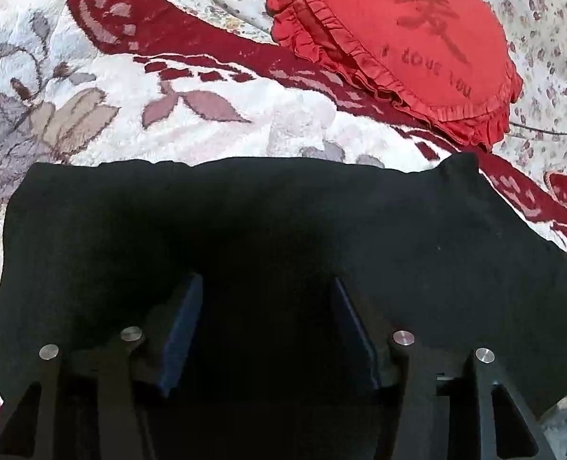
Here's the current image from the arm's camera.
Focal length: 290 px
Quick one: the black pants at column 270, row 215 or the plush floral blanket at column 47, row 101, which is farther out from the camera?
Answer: My answer is the plush floral blanket.
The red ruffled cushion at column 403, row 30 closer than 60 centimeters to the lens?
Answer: yes
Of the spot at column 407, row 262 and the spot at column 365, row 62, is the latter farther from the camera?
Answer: yes
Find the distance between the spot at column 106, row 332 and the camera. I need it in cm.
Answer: The spot at column 106, row 332 sits about 8 centimeters away.
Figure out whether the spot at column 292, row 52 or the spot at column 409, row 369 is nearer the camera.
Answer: Going with the spot at column 409, row 369.
